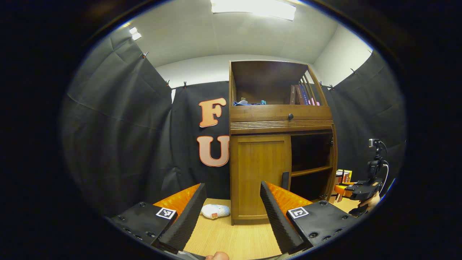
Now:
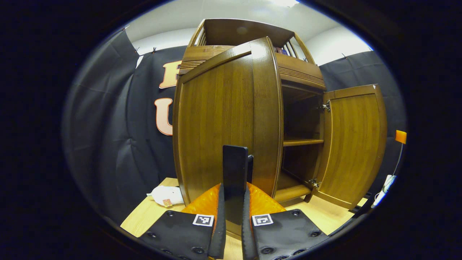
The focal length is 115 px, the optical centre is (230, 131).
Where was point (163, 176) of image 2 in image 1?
[204, 197]
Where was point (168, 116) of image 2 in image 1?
[210, 151]
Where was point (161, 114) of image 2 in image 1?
[204, 149]
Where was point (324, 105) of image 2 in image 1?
[331, 141]
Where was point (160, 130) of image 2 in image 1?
[204, 162]
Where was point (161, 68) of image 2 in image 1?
[197, 106]
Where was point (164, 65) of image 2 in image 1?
[199, 104]
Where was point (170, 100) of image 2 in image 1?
[211, 138]
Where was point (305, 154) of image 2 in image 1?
[320, 176]
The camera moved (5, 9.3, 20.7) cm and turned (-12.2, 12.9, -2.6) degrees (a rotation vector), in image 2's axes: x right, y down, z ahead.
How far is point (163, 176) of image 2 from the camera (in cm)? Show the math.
In image 1: (204, 197)
Lens distortion: too large to triangulate
Estimated depth ≈ 82.4 cm
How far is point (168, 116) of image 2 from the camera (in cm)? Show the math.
In image 1: (210, 151)
Lens distortion: too large to triangulate
Estimated depth ≈ 75.3 cm
